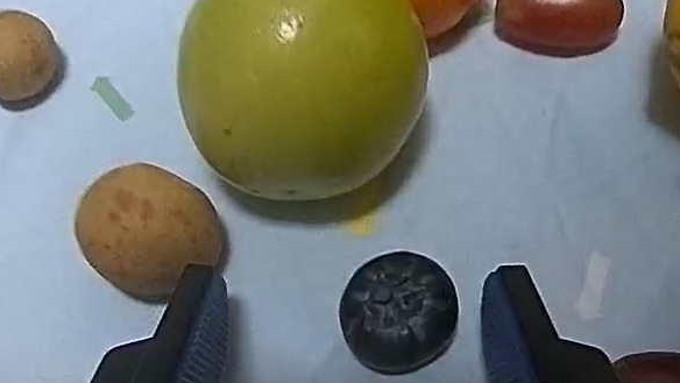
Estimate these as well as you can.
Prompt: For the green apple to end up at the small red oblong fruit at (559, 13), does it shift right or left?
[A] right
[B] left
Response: [A]

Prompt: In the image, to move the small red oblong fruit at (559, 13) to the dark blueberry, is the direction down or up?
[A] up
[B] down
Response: [B]

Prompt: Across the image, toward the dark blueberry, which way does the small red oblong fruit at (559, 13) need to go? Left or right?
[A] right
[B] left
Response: [B]

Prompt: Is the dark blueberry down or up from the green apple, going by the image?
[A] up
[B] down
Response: [B]

